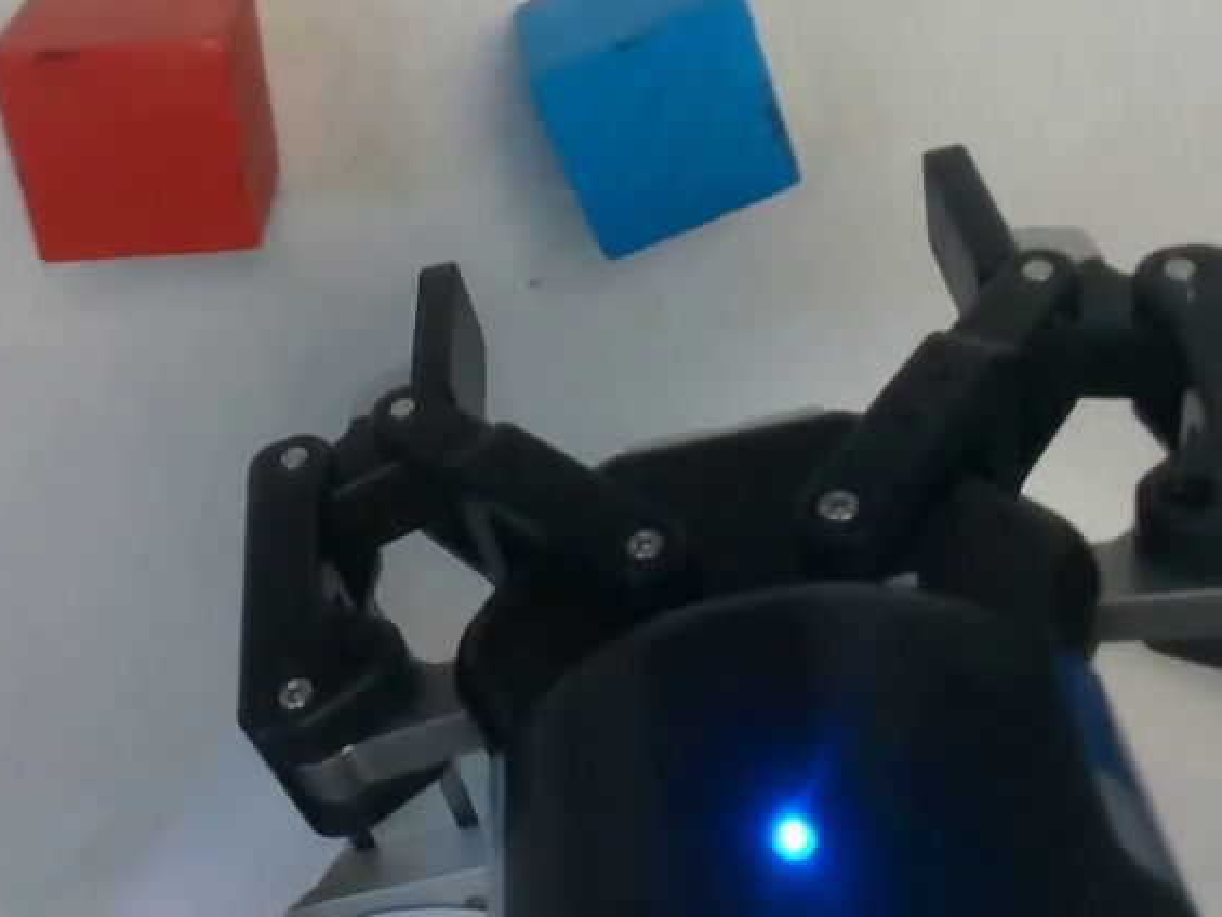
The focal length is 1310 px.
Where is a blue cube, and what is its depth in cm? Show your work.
Position in the image: (652, 89)
Opposite edges: (549, 138), (759, 50)
Apparent span = sqrt((759 - 549)^2 + (138 - 50)^2) = 228 px
Physical span: about 4.8 cm
Depth = focal length * physical span / apparent span = 1310 * 4.8 / 228 = 27.6 cm
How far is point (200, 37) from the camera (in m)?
0.273
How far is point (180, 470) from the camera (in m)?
0.391
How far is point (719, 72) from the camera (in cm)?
28.1
